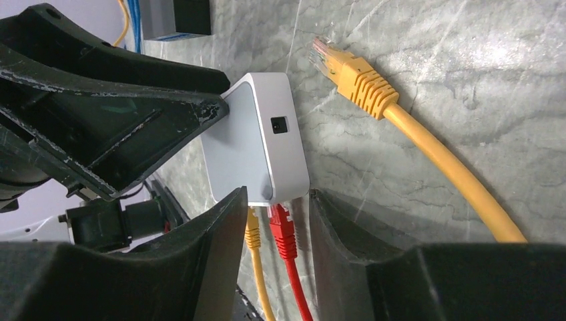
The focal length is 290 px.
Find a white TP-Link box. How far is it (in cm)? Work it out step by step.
Position in the image: (252, 144)
Edges: (238, 81), (264, 205)
Apparent span = √((264 − 238)² + (205 − 81)²) = 127 px
Physical span ≈ 6.8 cm
Distance from the camera = focal length × physical span ÷ apparent span = 290 × 6.8 ÷ 127 = 15.5 cm
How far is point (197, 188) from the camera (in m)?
0.346
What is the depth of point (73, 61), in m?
0.178
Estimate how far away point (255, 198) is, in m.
0.161
